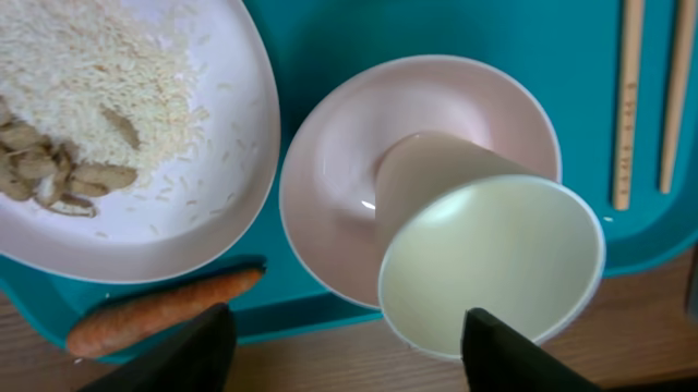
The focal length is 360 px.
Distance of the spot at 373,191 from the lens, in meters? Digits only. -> 0.195
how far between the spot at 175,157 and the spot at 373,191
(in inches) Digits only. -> 4.1
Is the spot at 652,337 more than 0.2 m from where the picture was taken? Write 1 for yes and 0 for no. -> 1
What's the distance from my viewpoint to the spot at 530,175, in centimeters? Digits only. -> 10.4
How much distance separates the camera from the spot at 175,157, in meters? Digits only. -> 0.182
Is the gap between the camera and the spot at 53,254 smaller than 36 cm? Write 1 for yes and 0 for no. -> 1
